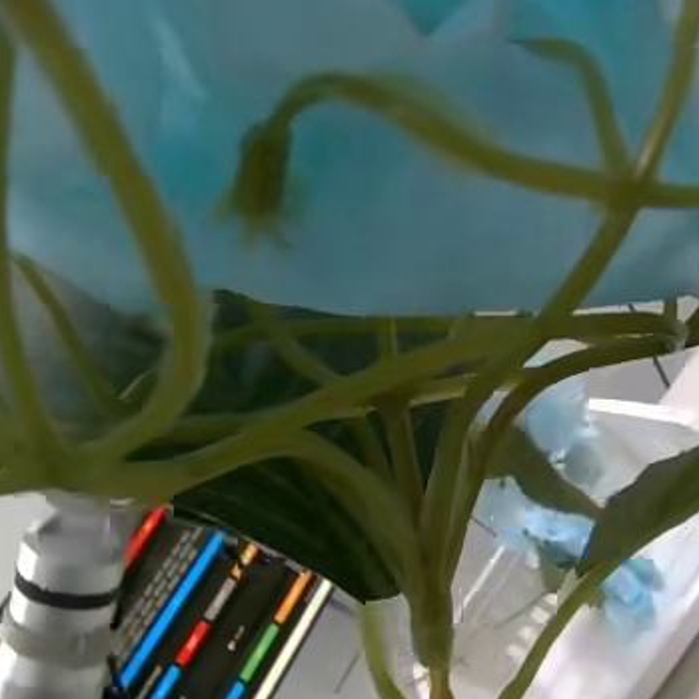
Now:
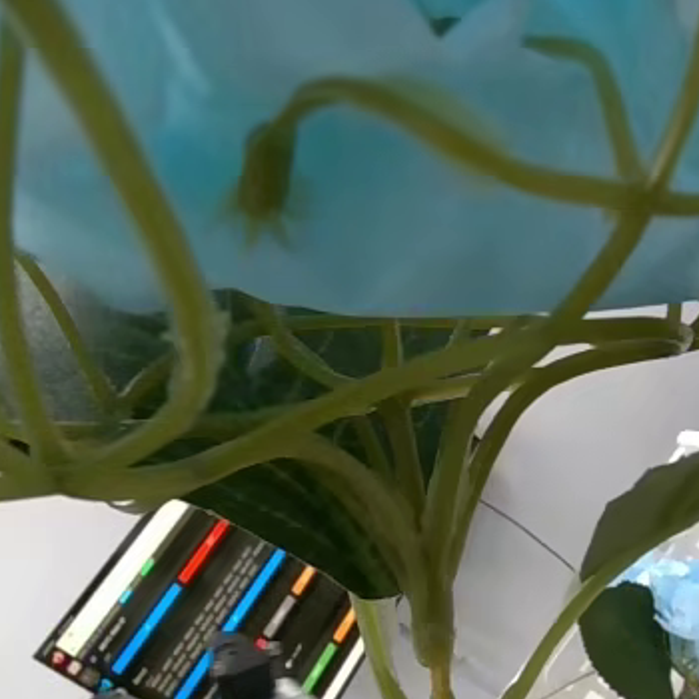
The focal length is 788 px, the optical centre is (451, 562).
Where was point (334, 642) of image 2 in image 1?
[276, 622]
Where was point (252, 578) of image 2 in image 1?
[192, 562]
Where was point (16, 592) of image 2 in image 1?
out of view
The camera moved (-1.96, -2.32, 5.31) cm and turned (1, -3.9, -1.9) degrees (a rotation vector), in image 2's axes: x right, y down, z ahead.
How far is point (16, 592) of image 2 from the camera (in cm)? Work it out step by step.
In image 1: out of view, so can't triangulate
Depth by eye ~ 186.6 cm
